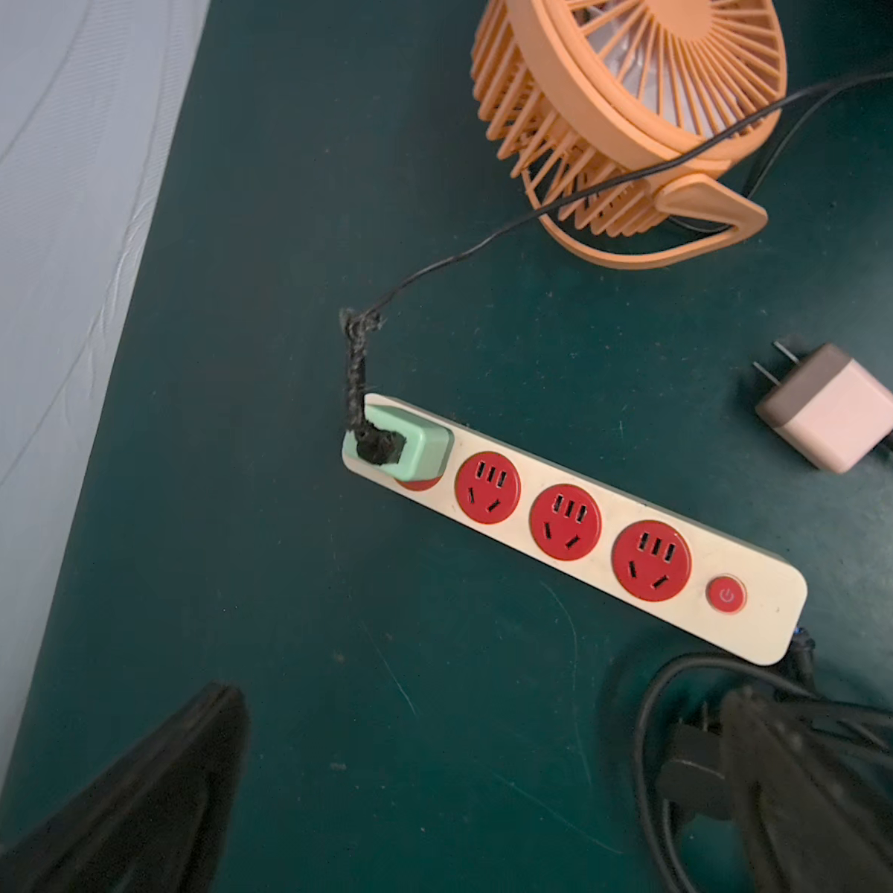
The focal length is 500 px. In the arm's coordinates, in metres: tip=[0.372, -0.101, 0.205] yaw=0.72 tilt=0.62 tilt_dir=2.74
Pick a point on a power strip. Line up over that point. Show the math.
Power strip: pixel (682, 571)
Where the gripper would land: (582, 567)
Error right in the picture: about 0.047 m
Error up in the picture: about 0.001 m
Picture right, in the arm's axes = (cos(yaw), sin(yaw)) = (cos(0.72), sin(0.72)) = (0.752, 0.659)
Picture up, in the arm's axes = (-sin(yaw), cos(yaw)) = (-0.659, 0.752)
Move = error right * picture right + error up * picture up = 0.047 * (0.752, 0.659) + 0.001 * (-0.659, 0.752) = (0.035, 0.032) m
New position = tip + move = (0.372, -0.101) + (0.035, 0.032) = (0.407, -0.069) m
Length of the move = sqrt(0.035^2 + 0.032^2) = 0.047 m
Lined up to begin with (within 0.02 m)? 0.047 >= 0.02, so no
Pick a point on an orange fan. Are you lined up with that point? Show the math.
Orange fan: pixel (608, 85)
Where the gripper would land: (582, 567)
Error right in the picture: about 0.022 m
Error up in the picture: about 0.171 m
Picture right, in the arm's axes = (cos(yaw), sin(yaw)) = (cos(0.72), sin(0.72)) = (0.752, 0.659)
Picture up, in the arm's axes = (-sin(yaw), cos(yaw)) = (-0.659, 0.752)
Move = error right * picture right + error up * picture up = 0.022 * (0.752, 0.659) + 0.171 * (-0.659, 0.752) = (-0.096, 0.143) m
New position = tip + move = (0.372, -0.101) + (-0.096, 0.143) = (0.276, 0.042) m
Length of the move = sqrt((-0.096)^2 + 0.143^2) = 0.172 m
Lined up (within 0.02 m)? 0.172 >= 0.02, so no
